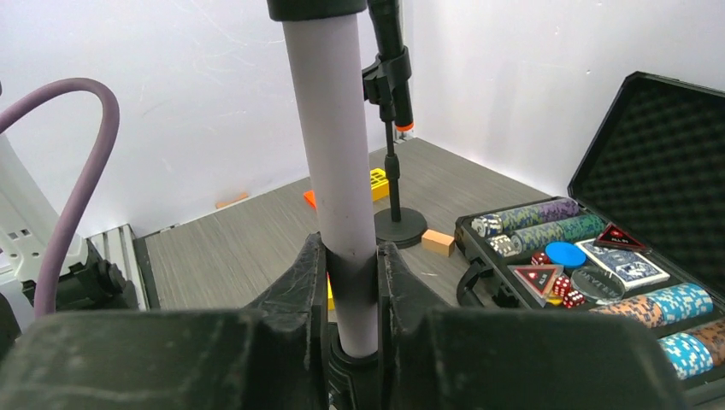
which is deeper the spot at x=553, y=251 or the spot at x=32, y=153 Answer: the spot at x=32, y=153
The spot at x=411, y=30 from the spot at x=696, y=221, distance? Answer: 27.7 inches
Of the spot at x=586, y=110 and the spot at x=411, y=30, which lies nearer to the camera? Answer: the spot at x=586, y=110
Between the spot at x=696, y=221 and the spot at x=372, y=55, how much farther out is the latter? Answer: 18.2 inches
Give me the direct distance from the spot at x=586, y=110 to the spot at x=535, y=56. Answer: 5.3 inches
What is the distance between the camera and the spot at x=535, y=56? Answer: 26.6 inches
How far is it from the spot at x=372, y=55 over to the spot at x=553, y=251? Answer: 25.9 inches
